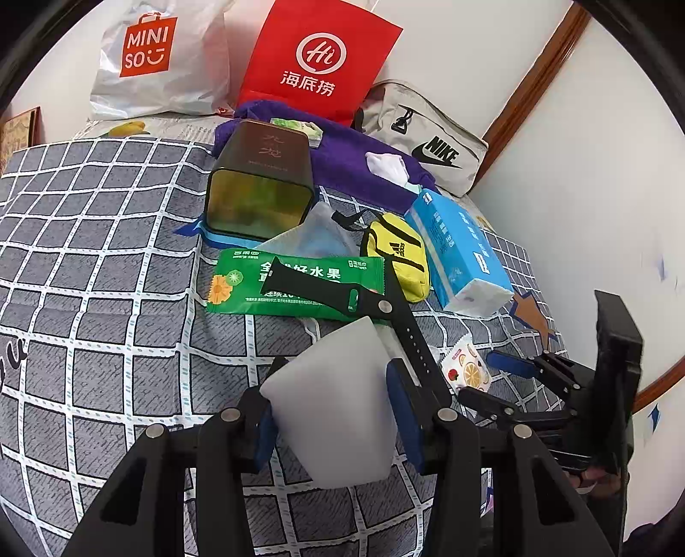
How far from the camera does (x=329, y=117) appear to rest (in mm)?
414

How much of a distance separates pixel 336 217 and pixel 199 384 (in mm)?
181

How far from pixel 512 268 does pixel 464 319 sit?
0.302 metres

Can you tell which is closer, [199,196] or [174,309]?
[174,309]

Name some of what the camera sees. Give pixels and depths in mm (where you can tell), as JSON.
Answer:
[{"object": "checked bed", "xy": [107, 300]}, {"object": "white sponge block", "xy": [330, 407], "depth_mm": 94}]

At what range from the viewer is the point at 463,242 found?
25.4cm

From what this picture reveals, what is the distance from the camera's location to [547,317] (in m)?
0.405

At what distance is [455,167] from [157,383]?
0.643 m

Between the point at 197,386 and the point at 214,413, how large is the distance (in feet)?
0.054

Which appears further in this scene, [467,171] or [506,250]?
[467,171]

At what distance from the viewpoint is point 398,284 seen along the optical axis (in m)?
0.208

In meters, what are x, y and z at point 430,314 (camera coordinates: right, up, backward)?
(0.088, -0.016, -0.242)

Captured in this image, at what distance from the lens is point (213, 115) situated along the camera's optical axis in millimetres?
331

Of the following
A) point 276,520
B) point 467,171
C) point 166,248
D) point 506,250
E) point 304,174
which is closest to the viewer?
point 276,520

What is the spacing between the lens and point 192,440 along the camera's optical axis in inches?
2.55

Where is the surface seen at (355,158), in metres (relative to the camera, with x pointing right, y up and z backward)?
(0.031, 0.236, -0.402)

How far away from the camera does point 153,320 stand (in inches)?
5.12

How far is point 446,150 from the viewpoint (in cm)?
47.9
